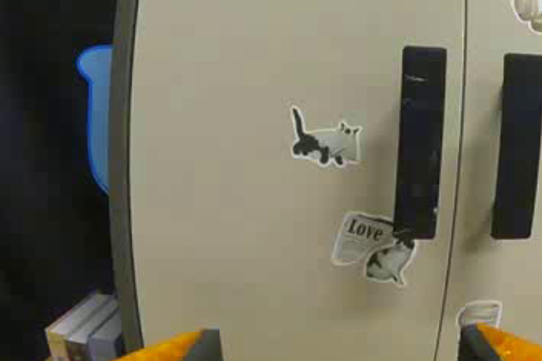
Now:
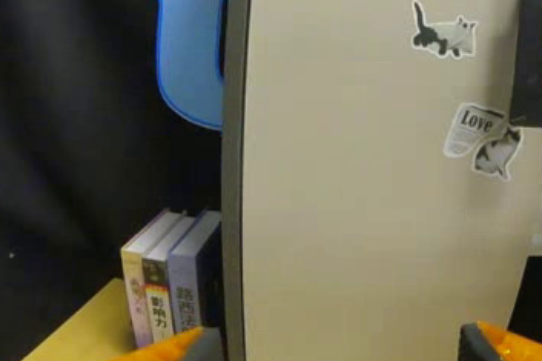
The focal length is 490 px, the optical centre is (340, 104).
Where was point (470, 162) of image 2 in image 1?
[361, 270]
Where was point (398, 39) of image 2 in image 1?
[279, 146]
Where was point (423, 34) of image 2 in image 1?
[303, 142]
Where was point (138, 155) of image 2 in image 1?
[72, 234]
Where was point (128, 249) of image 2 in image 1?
[53, 330]
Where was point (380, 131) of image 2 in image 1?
[265, 235]
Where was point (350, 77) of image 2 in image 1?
[232, 181]
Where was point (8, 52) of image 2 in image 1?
out of view
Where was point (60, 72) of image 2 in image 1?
out of view
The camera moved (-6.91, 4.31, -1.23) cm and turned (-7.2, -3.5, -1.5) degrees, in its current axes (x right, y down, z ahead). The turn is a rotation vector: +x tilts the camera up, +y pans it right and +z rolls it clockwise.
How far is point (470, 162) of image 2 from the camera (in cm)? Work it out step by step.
Match in image 1: (361, 270)
Lens distortion: too large to triangulate
Estimated depth ≈ 38.9 cm
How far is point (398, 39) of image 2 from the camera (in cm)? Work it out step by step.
Match in image 1: (279, 146)
Lens distortion: too large to triangulate
Estimated depth ≈ 37.7 cm
